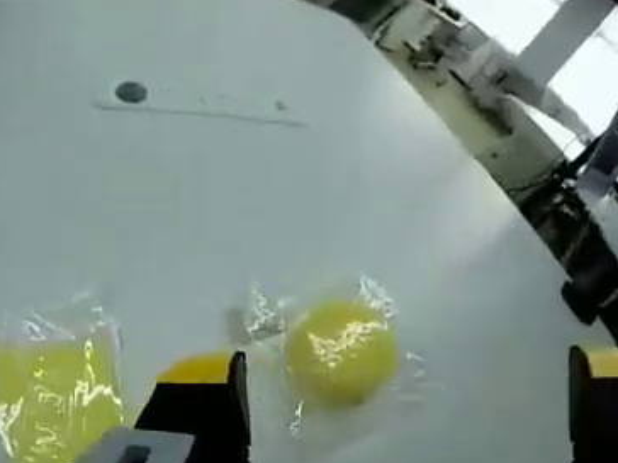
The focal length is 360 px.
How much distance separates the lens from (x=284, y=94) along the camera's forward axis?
0.518m

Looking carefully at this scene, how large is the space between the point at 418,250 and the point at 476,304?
103 millimetres

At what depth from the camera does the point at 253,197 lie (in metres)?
0.362

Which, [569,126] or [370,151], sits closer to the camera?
[370,151]

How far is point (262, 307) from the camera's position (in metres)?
0.290

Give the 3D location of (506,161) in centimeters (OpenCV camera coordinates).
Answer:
(183.7, -63.9, 294.8)

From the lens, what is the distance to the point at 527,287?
490mm

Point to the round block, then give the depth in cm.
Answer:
(342, 350), 25.1 cm

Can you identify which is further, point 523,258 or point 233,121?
point 523,258

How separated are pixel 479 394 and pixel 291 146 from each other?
1.187 ft

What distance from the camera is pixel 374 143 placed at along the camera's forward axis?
553 mm

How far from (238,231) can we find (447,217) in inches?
13.00

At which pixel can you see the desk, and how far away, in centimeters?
[197,187], 33.6 centimeters

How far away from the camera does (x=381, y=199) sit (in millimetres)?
464

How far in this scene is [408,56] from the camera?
4105mm

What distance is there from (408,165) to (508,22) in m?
4.891

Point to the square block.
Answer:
(50,401)

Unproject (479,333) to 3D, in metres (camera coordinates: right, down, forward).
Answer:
(0.194, 0.127, 0.379)

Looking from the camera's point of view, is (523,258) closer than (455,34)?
Yes

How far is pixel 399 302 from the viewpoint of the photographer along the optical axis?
0.360 meters
